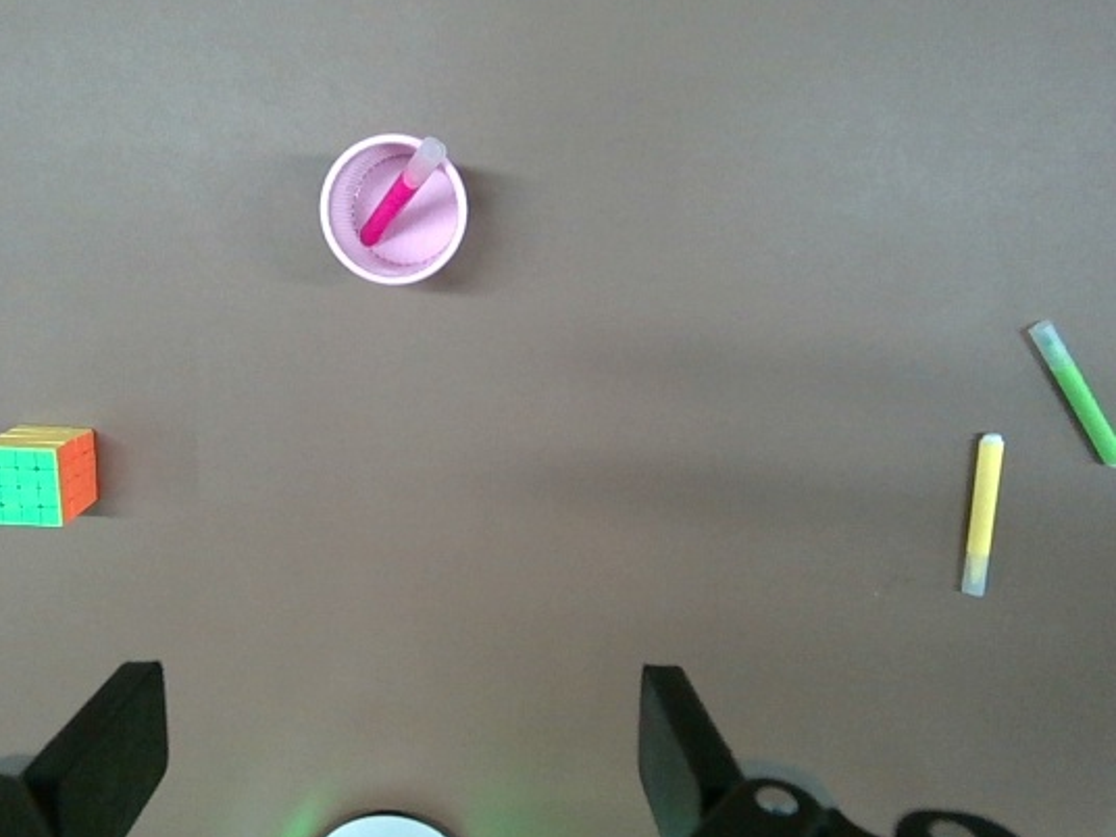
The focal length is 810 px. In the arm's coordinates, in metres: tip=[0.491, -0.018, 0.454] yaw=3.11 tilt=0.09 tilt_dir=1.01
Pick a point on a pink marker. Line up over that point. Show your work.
Pink marker: at (429, 155)
Where the gripper would land: (469, 390)
Error right in the image ≈ -0.017 m
Error up in the image ≈ 0.158 m
Image right, in the arm's axes = (cos(yaw), sin(yaw)) = (cos(3.11), sin(3.11)) = (-1.000, 0.032)
Image up, in the arm's axes = (-sin(yaw), cos(yaw)) = (-0.032, -1.000)
Move = error right · image right + error up · image up = -0.017 · (-1.000, 0.032) + 0.158 · (-0.032, -1.000) = (0.012, -0.159) m
Goal = tip + move = (0.491, -0.018) + (0.012, -0.159) = (0.503, -0.177) m
Distance to move = √(0.012² + (-0.159)²) = 0.159 m
Already lined up (within 0.02 m)? 0.159 ≥ 0.02, so no
